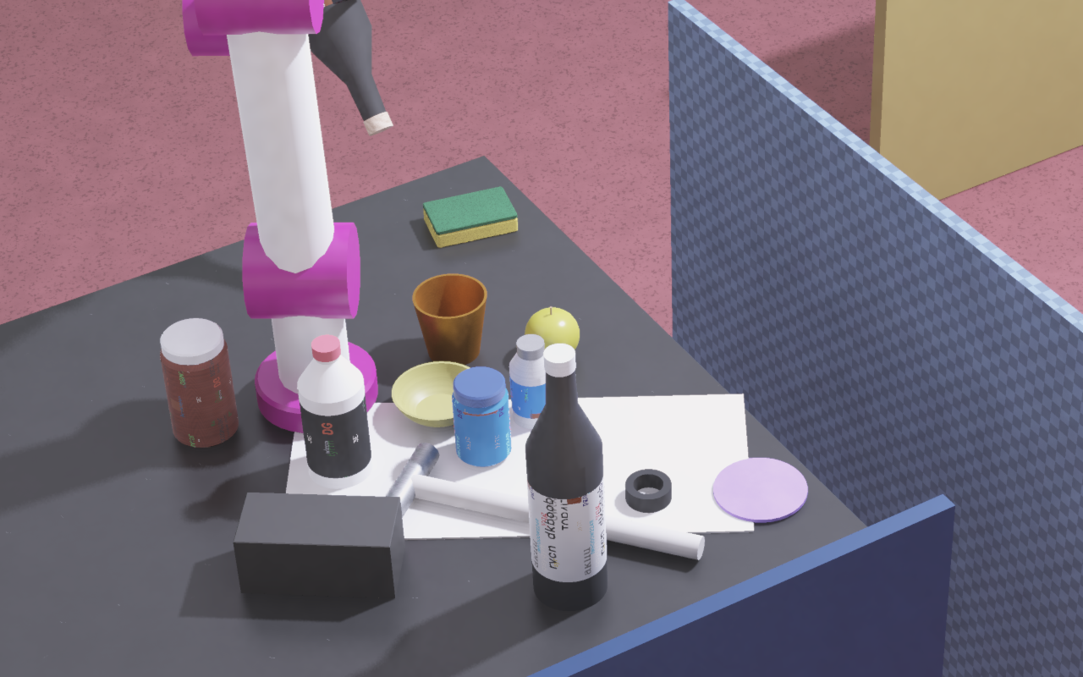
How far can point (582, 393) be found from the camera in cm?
283.3

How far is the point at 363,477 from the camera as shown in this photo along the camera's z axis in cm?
272.4

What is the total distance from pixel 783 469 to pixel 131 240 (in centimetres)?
208.8

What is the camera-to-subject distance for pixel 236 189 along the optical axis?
4.631m

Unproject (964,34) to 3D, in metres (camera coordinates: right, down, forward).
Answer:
(0.719, -0.517, 4.313)

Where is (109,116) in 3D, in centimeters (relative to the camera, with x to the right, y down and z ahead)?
(-82.6, -42.5, 484.8)

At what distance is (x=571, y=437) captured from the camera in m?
2.436

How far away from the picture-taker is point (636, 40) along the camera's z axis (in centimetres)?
498.7

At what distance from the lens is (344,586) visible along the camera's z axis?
2579 mm

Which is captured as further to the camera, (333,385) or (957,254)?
(957,254)

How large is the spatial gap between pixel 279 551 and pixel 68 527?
27.4cm

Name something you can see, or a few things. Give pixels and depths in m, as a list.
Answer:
- bowl (427,393): 2.831 m
- hammer (518,507): 2.648 m

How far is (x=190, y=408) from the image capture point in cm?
274.4

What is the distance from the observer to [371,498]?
2599mm

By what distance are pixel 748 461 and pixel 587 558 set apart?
27.9cm

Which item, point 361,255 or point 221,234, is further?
point 221,234

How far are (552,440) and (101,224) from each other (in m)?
2.290

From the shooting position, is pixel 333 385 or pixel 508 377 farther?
pixel 508 377
